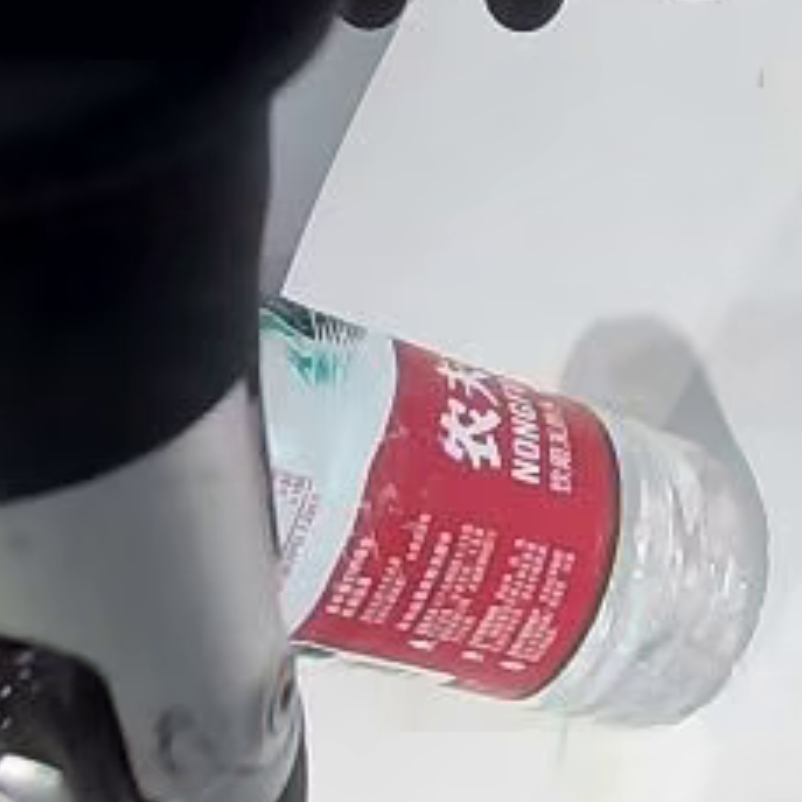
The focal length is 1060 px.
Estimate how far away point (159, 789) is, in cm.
7.1
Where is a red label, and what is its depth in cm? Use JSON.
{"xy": [478, 558], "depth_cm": 17.5}
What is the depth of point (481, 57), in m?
0.430
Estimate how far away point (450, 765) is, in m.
0.263
